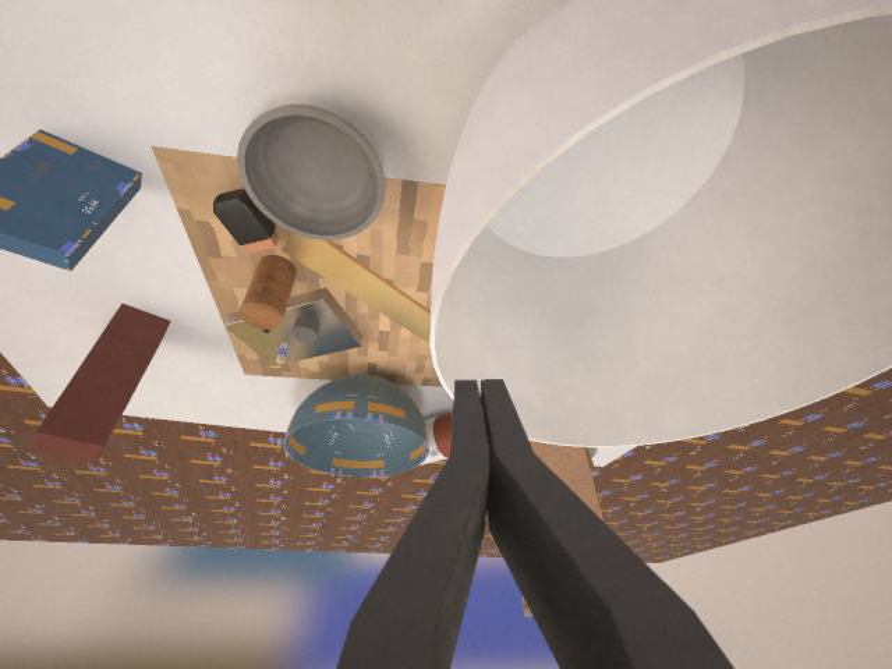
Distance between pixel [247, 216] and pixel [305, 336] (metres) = 0.122 m
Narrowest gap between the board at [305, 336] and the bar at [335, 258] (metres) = 0.013 m
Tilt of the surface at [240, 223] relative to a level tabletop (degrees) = 0 deg
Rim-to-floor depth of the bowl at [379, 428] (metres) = 0.077 m
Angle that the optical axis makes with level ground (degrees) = 39 deg
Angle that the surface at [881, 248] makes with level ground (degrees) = 85 deg
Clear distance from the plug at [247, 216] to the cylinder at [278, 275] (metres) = 0.015 m
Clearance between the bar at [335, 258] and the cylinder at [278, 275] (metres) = 0.009 m
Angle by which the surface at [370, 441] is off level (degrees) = 62 deg
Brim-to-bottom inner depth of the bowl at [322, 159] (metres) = 0.022 m
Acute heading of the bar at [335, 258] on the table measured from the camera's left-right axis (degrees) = 48 deg
